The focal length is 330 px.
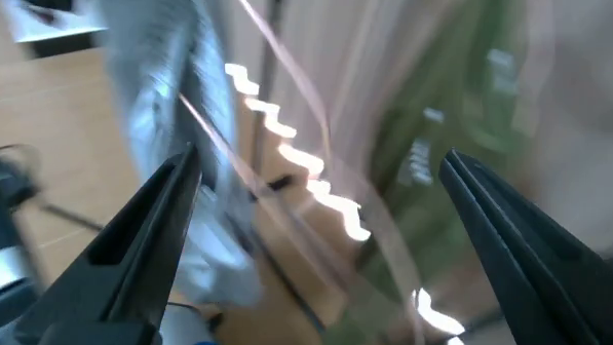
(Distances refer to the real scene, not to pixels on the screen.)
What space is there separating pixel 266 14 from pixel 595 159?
32.31 inches

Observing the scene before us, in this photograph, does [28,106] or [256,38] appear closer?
[256,38]

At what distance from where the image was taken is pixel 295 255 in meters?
1.152

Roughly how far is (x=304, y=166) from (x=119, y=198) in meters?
0.711

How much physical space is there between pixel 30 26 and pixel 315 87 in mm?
1657

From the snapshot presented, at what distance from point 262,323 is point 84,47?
172.9 centimetres

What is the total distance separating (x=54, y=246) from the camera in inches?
43.42

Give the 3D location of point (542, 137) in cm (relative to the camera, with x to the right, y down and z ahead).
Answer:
(39.4, -5.9, 56.6)

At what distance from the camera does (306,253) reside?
1.125 meters

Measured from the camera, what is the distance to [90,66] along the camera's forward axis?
1.660 meters

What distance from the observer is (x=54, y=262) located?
1.077 meters

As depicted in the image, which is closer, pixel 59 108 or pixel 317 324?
pixel 317 324

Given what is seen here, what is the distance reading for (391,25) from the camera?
69.0 centimetres

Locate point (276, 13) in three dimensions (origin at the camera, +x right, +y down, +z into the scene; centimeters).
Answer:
(-8.3, -43.7, 91.8)

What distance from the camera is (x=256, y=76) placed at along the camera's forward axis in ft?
3.813

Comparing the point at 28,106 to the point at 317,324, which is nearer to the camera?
the point at 317,324

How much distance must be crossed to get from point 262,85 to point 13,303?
3.058 feet

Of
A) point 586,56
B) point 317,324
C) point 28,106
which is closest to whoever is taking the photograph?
point 586,56

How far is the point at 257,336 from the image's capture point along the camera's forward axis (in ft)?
3.270

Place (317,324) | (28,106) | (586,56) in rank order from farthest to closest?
(28,106) → (317,324) → (586,56)

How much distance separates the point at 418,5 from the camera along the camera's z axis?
63.2 centimetres

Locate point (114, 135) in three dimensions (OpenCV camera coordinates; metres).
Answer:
(-0.834, -0.163, 1.422)

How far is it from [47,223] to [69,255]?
161mm
